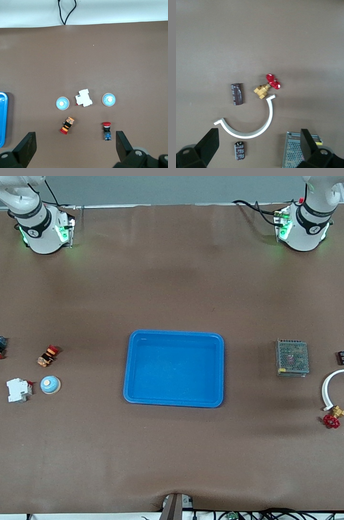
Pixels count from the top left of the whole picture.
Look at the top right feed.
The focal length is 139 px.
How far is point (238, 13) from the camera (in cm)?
40.0
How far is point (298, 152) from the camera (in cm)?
40.1
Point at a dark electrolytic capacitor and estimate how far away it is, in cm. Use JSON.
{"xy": [236, 94], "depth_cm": 39.9}
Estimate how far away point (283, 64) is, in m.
0.414
